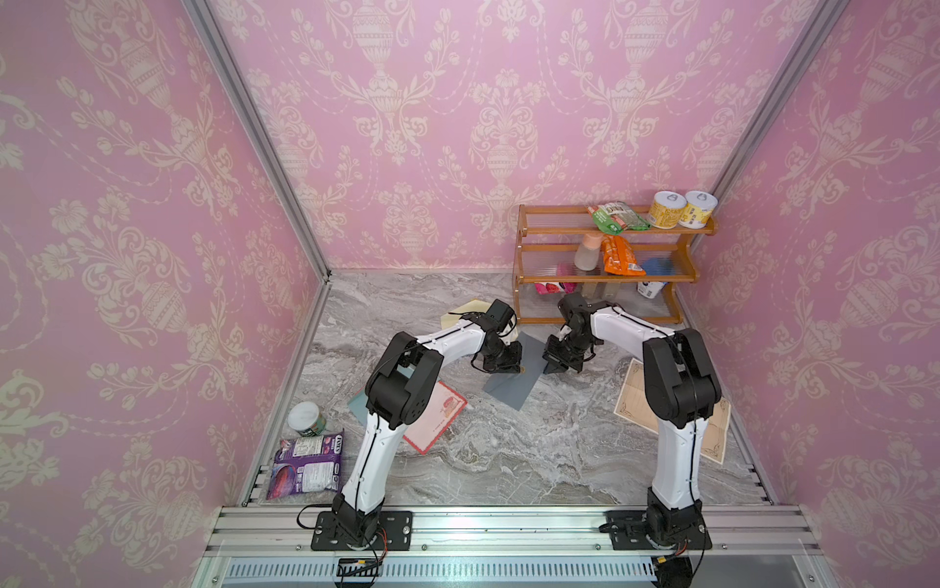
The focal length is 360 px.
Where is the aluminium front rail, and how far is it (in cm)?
(790, 555), 72.7 cm
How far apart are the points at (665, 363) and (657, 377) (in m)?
0.023
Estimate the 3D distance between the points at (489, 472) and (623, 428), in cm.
34.5
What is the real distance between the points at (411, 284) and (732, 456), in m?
0.979
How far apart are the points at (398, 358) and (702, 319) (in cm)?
96.4
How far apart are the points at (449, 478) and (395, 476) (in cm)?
12.2
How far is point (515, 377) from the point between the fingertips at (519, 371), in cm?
2.2
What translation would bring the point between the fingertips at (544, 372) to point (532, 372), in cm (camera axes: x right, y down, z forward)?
-2.8, 0.3, 1.5
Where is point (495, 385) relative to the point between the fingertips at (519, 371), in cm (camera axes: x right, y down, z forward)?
-6.7, 3.2, -2.3
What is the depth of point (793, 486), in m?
0.793
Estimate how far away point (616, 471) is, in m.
0.833
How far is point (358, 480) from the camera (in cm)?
63.1
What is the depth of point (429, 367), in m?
0.574
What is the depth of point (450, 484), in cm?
81.5
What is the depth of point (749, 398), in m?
0.919
